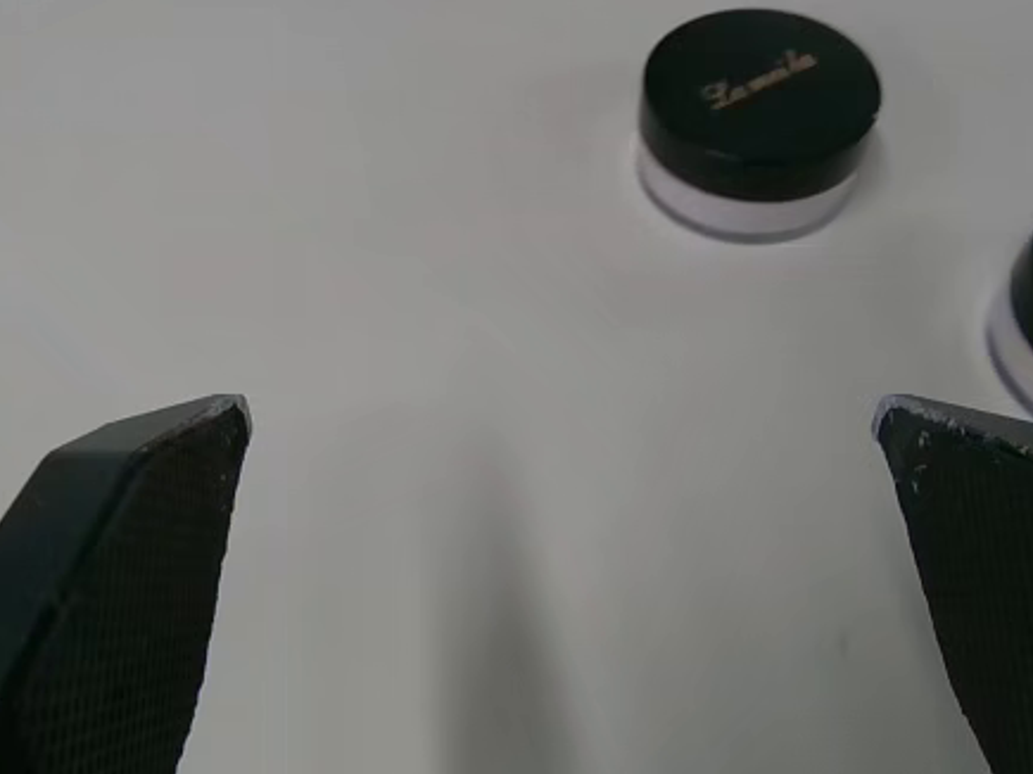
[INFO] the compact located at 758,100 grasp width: 4.7cm
